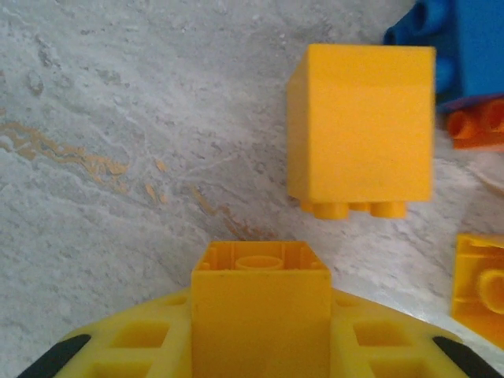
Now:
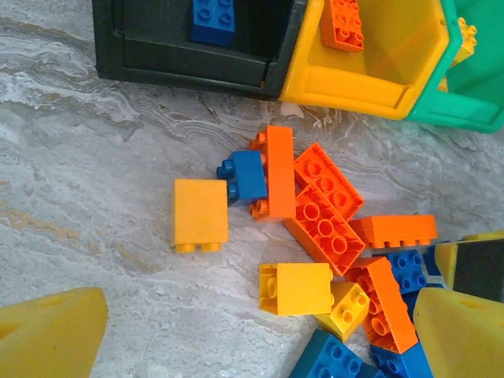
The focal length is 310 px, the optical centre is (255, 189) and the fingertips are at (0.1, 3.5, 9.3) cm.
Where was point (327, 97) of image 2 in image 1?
out of view
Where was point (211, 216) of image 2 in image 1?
[392, 140]
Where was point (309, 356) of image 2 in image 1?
out of view
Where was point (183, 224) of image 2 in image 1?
[325, 159]
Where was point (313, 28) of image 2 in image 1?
out of view
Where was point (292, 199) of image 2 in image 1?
out of view
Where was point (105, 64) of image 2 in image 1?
out of view
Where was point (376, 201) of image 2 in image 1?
out of view
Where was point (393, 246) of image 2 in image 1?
out of view
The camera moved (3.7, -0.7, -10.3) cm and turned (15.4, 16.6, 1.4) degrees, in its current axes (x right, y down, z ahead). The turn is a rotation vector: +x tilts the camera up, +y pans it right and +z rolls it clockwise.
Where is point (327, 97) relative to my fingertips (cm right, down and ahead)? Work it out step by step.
Match in image 1: out of view, so can't triangulate
Depth ≈ 23.4 cm
Right of the camera = (x - centre x) · depth / focal length = (327 - 255) · 23.4 / 310 = 5.4 cm
Down from the camera = (y - centre y) · depth / focal length = (97 - 189) · 23.4 / 310 = -6.9 cm
From the fingertips = (right, down, depth) - fingertips = (5.4, -6.9, 23.4) - (0.1, 3.5, 9.3) = (5.3, -10.4, 14.1) cm
Between the fingers? no
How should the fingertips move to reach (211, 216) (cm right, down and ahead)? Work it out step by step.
Match in image 1: (392, 140)
Lens distortion: small
With the camera's turn undone = (392, 140) rotated by (-15.4, -16.6, -1.4) degrees = (293, 223)
Shift in x = 293 - 211 = 82 px
Pixels from centre = 293 - 255 = 38 px
Depth = (focal length · move right - pixels from centre · move ahead) / shift = (310 · 3.7 - 38 · (-10.3)) / 82 = (1147 - (-391.4)) / 82 = 1538.4 / 82 = 18.8 cm
Right of the camera = (x - centre x) · depth / focal length = (211 - 255) · 18.8 / 310 = -2.7 cm
Down from the camera = (y - centre y) · depth / focal length = (216 - 189) · 18.8 / 310 = 1.6 cm
From the fingertips = (right, down, depth) - fingertips = (-2.7, 1.6, 18.8) - (0.1, 3.5, 9.3) = (-2.8, -1.9, 9.5) cm
Between the fingers? no
